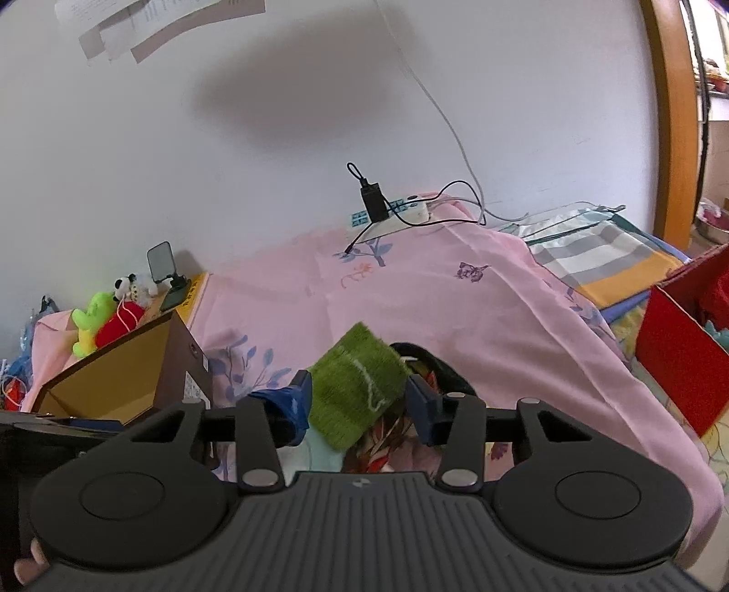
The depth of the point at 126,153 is 58.9 centimetres.
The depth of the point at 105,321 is 67.9 centimetres.
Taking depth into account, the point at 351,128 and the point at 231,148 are 26.4 centimetres apart.
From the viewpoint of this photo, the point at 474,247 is 53.0 centimetres away.
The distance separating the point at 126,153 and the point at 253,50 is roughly 36.8 centimetres.
